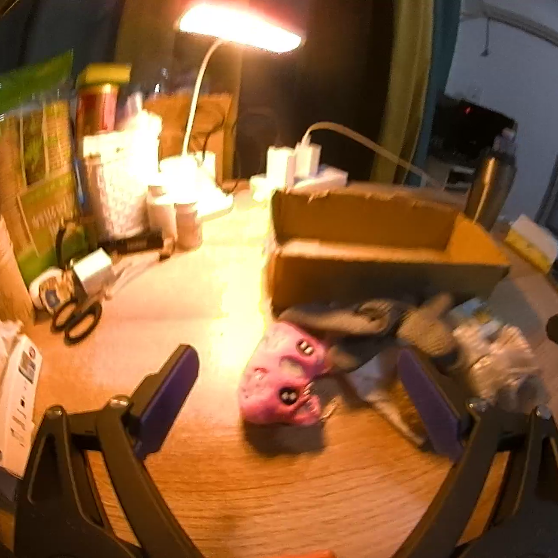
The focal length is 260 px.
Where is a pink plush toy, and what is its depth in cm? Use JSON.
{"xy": [275, 392], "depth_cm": 14.6}
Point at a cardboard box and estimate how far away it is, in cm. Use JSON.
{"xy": [344, 245], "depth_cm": 32.5}
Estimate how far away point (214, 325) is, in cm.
21.4
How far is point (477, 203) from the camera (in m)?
0.422
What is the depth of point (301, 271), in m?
0.199
